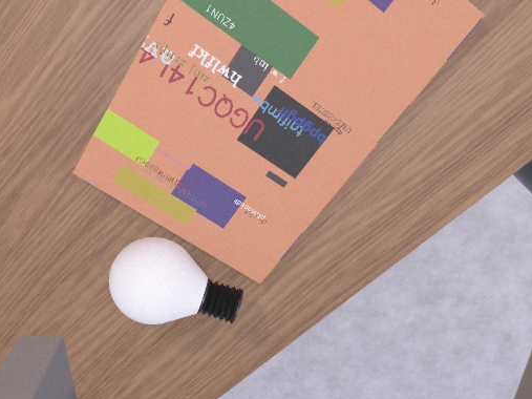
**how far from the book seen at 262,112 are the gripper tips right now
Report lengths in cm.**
22.9 cm.

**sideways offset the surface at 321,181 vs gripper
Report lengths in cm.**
3.1 cm to the right.

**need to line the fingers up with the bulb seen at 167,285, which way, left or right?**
Left.

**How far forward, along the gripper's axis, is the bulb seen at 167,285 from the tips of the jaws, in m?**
0.188 m.

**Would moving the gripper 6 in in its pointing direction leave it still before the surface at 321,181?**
Yes.

